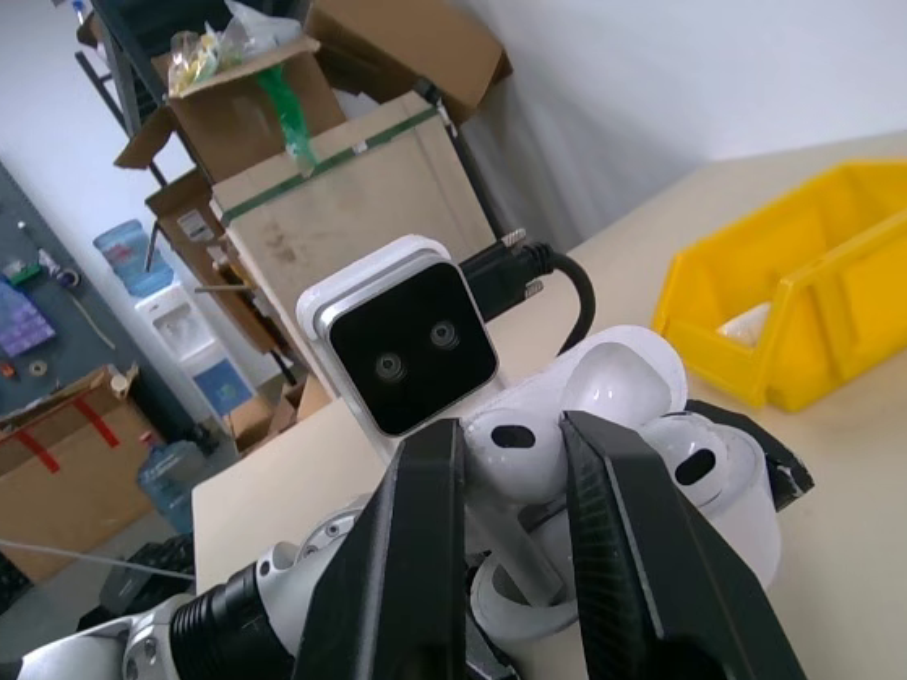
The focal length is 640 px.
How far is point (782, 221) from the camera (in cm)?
44.9
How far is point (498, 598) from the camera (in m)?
0.113
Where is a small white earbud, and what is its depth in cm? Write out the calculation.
Position in the image: (695, 455)
Edges: (667, 416), (721, 491)
Apparent size = sqrt((721 - 667)^2 + (491 - 416)^2) = 92 px
Physical size ≈ 1.6 cm
Depth = focal length * physical size / apparent size = 640 * 1.6 / 92 = 11.1 cm
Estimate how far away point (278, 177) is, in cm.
107.5
